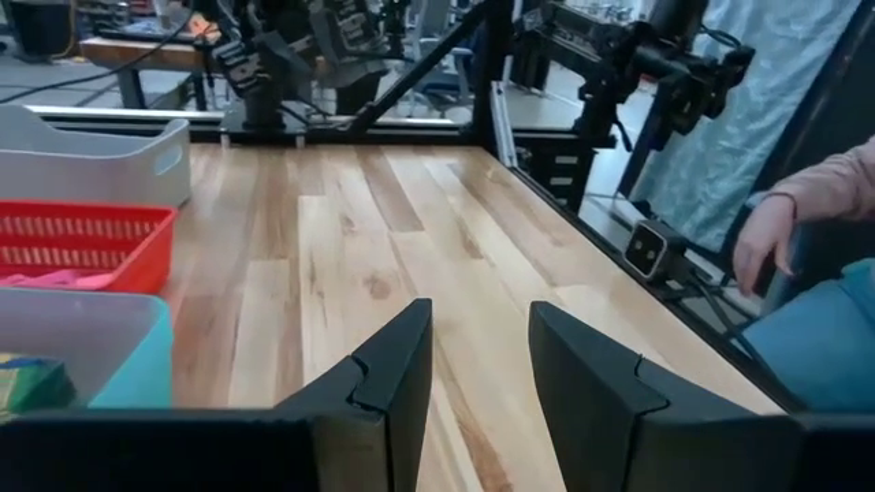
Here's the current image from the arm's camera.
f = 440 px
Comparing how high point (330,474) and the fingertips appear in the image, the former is lower.
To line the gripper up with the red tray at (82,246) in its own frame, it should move 29.9 centimeters to the left and 6.3 centimeters down.
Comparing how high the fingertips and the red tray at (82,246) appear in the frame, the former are lower.
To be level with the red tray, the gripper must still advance 23.3 centimeters.
